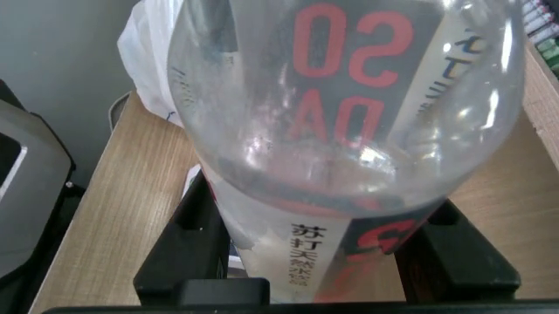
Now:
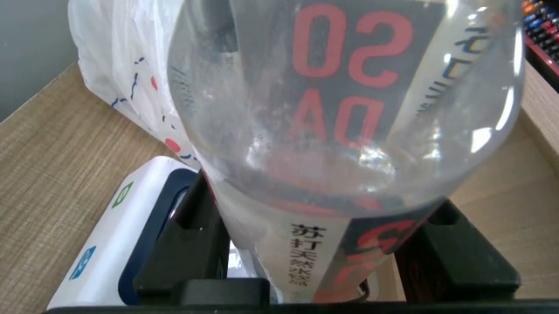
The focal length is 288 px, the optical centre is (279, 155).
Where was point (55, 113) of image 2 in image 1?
[132, 133]
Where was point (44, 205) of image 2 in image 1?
[145, 198]
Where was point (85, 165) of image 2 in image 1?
[160, 166]
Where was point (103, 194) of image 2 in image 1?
[177, 185]
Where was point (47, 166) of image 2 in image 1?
[139, 172]
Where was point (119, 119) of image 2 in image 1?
[172, 128]
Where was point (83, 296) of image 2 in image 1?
hidden
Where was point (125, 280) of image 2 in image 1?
hidden
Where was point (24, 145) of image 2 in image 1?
[122, 160]
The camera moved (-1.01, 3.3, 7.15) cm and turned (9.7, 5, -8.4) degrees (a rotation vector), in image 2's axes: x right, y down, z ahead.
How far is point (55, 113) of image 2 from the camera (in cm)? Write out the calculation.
Same point in image 1: (132, 133)
Lens distortion: small
With the camera's turn undone = (132, 133) rotated by (-9.7, -5, 8.4) degrees = (101, 158)
Parallax in x = 101 − 55 = 46 px
Pixels from centre = 101 − 279 = -178 px
Depth = (focal length × move right − pixels from centre × move ahead) / parallax = (288 × (-1.01) − (-178) × 7.15) / 46 = (-290.88 − (-1272.7)) / 46 = 981.82 / 46 = 21.3 cm
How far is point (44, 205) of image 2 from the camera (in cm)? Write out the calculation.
Same point in image 1: (145, 198)
Lens distortion: small
With the camera's turn undone = (145, 198) rotated by (-9.7, -5, 8.4) degrees = (98, 229)
Parallax in x = 98 − 44 = 54 px
Pixels from centre = 98 − 279 = -181 px
Depth = (focal length × move right − pixels from centre × move ahead) / parallax = (288 × (-1.01) − (-181) × 7.15) / 54 = (-290.88 − (-1294.15)) / 54 = 1003.27 / 54 = 18.6 cm
